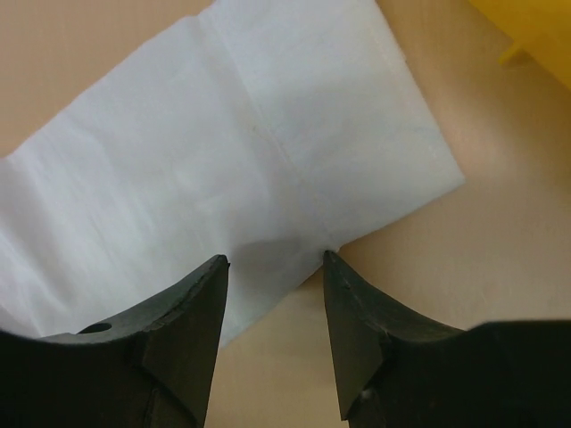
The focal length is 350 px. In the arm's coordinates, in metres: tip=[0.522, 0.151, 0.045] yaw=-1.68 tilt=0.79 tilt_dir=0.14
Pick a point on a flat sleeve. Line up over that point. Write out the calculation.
Flat sleeve: pixel (223, 152)
Where the gripper would land: (279, 257)
Gap right in the picture ≈ -0.024 m
Gap up in the picture ≈ 0.047 m
Picture right, in the arm's axes = (cos(yaw), sin(yaw)) = (cos(-1.68), sin(-1.68)) = (-0.109, -0.994)
Picture up, in the arm's axes = (-sin(yaw), cos(yaw)) = (0.994, -0.109)
Move = gap right × picture right + gap up × picture up = -0.024 × (-0.109, -0.994) + 0.047 × (0.994, -0.109) = (0.049, 0.019) m
Target = tip + move = (0.522, 0.151) + (0.049, 0.019) = (0.571, 0.170) m
Length of the move = √(0.049² + 0.019²) = 0.053 m
Lined up already (within 0.02 m)? 0.053 ≥ 0.02, so no
